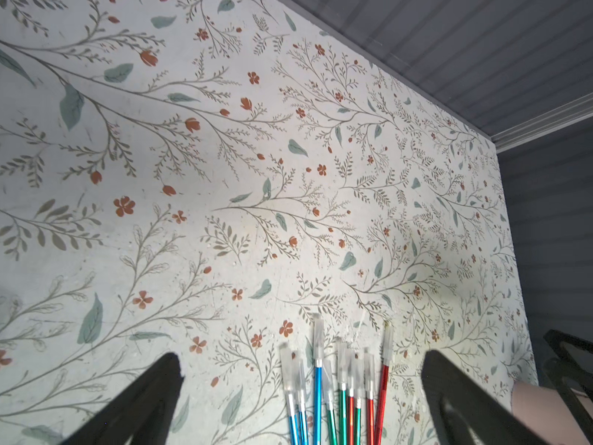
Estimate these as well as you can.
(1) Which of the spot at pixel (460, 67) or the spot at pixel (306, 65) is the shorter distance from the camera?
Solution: The spot at pixel (306, 65) is closer to the camera.
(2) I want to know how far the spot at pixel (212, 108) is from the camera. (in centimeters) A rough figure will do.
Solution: Roughly 28 cm.
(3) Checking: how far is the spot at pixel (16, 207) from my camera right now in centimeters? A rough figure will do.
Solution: The spot at pixel (16, 207) sits about 19 cm away.
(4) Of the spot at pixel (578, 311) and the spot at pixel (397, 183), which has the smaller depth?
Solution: It looks like the spot at pixel (397, 183) is nearer.
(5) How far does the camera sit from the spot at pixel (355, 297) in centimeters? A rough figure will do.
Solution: About 34 cm.
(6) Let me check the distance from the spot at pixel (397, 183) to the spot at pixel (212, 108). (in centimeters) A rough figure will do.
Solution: It comes to 32 cm.
